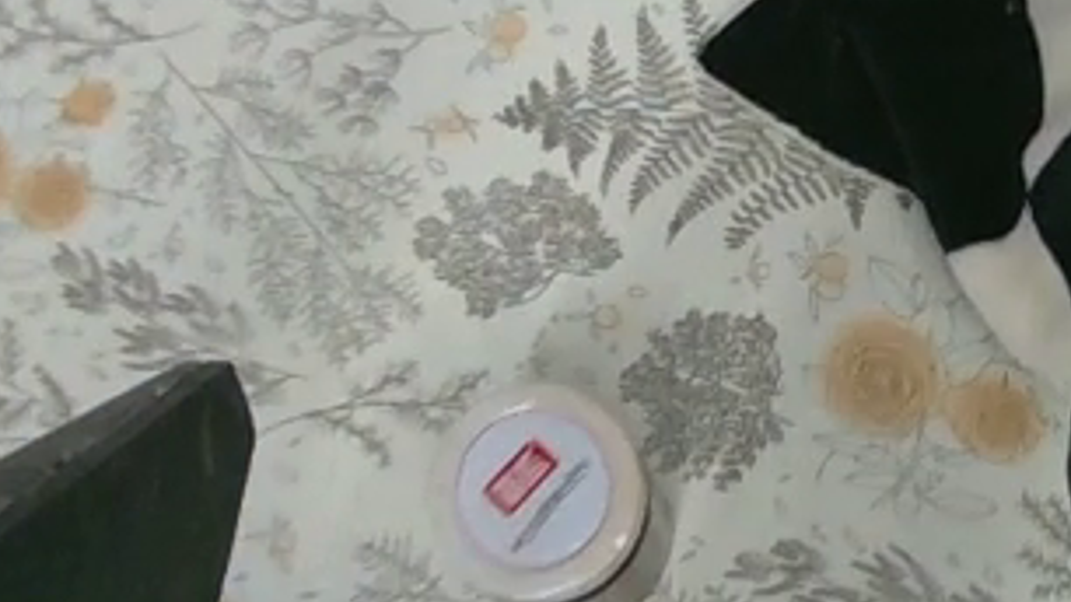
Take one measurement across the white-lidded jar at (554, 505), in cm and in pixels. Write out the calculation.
Actual size: about 5.7 cm
Opposite edges: (452, 547), (644, 470)
Apparent size = sqrt((644 - 452)^2 + (547 - 470)^2) = 207 px
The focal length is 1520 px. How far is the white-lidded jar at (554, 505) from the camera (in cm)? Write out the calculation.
Depth = focal length * actual size / apparent size = 1520 * 5.7 / 207 = 41.9 cm
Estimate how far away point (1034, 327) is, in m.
0.483
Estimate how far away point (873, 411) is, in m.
0.518
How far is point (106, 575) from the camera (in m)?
0.113
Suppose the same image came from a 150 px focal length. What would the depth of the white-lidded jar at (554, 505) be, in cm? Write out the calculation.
Depth = focal length * actual size / apparent size = 150 * 5.7 / 207 = 4.1 cm
